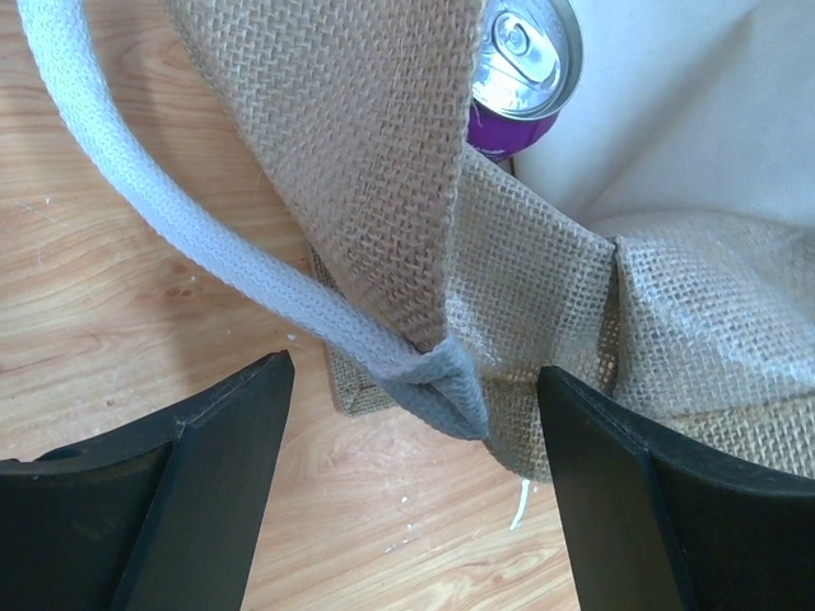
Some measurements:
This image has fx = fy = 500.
how far sideways is the purple can from the tool tip
1. left 3.5 cm 2. right 3.5 cm
2. right 3.5 cm
how far sideways is the tan-brown burlap canvas bag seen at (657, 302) from the tool tip
1. left 5.9 cm 2. right 5.9 cm
2. right 5.9 cm
Estimate how much forward motion is left before the fingertips draw level with the purple can.
1. 8.1 cm 2. 4.3 cm 3. 2.2 cm 4. 15.5 cm
1. 8.1 cm
